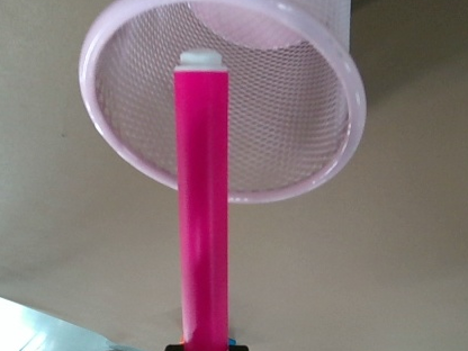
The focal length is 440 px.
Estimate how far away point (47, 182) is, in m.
0.36
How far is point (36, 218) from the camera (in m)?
0.42
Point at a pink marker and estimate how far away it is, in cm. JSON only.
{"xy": [200, 74], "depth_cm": 10.7}
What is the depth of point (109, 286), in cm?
54.1
